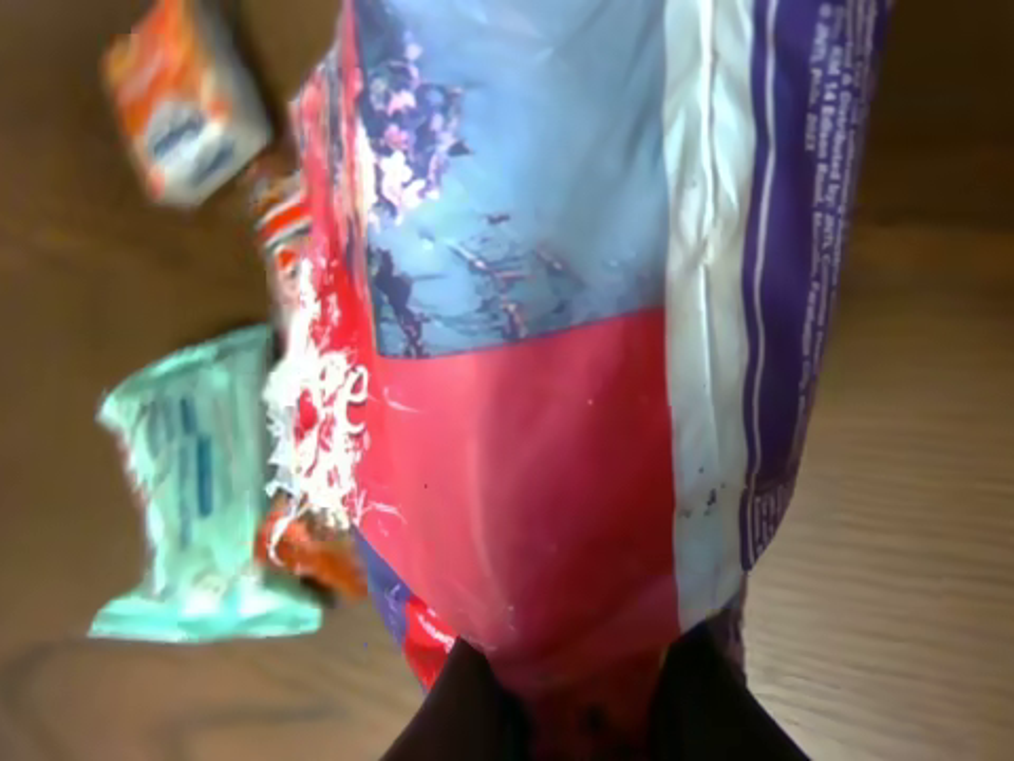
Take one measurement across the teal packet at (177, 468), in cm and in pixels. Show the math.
True size ≈ 11.2 cm
Endpoints: (159, 362), (208, 641)
Apparent size = √((208 - 159)² + (641 - 362)²) = 283 px
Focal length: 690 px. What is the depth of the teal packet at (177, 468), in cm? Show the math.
Distance = focal length × true size / apparent size = 690 × 11.2 / 283 = 27.3 cm
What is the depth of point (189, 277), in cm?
31.4
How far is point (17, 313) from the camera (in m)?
0.354
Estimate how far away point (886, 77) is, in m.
0.218
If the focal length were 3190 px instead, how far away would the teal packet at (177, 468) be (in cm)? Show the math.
Distance = focal length × true size / apparent size = 3190 × 11.2 / 283 = 126.2 cm
